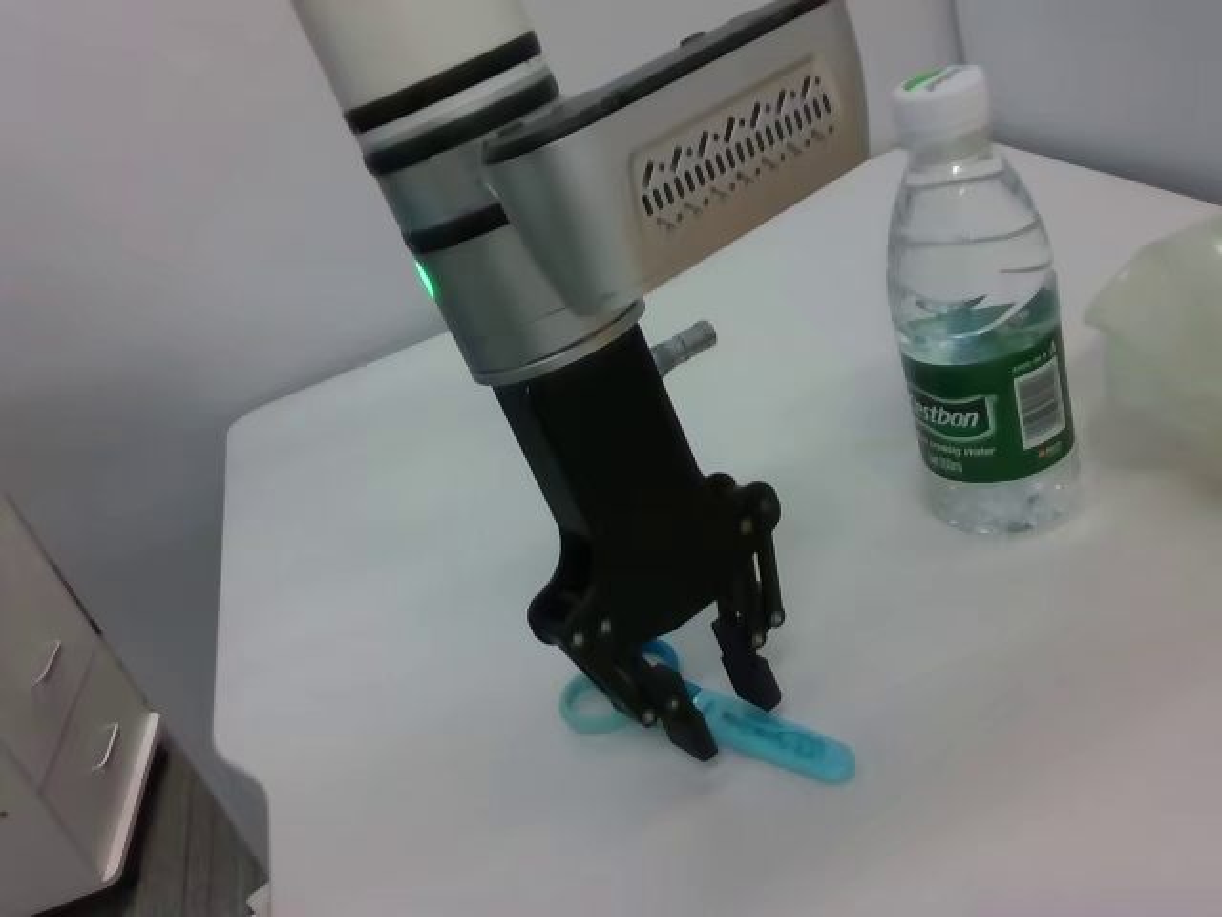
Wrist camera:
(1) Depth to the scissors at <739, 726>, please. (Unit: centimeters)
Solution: 40.9 cm.
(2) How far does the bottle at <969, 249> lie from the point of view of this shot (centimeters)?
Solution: 41.2 cm.
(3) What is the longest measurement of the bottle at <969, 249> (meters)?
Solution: 0.179 m.
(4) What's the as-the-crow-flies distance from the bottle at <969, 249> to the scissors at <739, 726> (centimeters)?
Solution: 18.8 cm.
